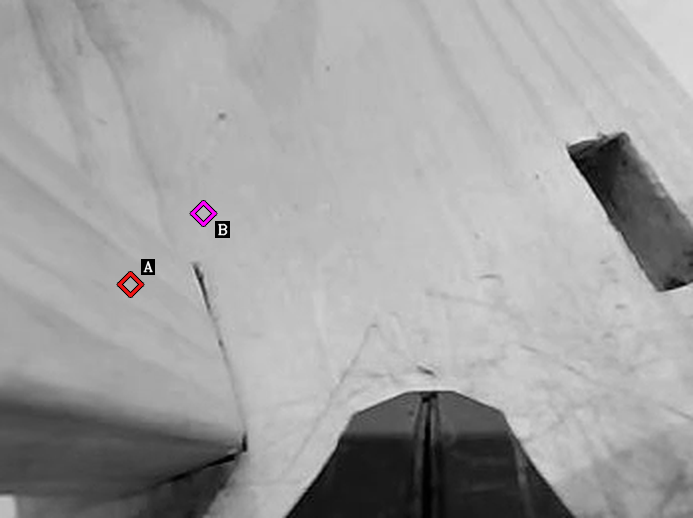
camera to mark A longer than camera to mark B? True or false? False
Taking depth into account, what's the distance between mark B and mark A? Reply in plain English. Looks like 0.040 m.
